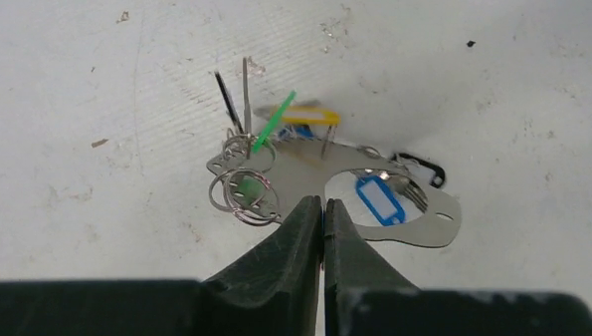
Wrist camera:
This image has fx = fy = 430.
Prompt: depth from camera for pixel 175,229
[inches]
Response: about 13.4 in

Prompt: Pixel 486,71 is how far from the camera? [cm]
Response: about 31.7 cm

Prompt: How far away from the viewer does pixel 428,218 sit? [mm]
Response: about 335 mm

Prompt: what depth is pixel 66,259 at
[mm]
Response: about 345 mm

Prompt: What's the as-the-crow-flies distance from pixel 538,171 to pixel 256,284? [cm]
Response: about 32.4 cm

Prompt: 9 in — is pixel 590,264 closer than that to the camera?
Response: nope

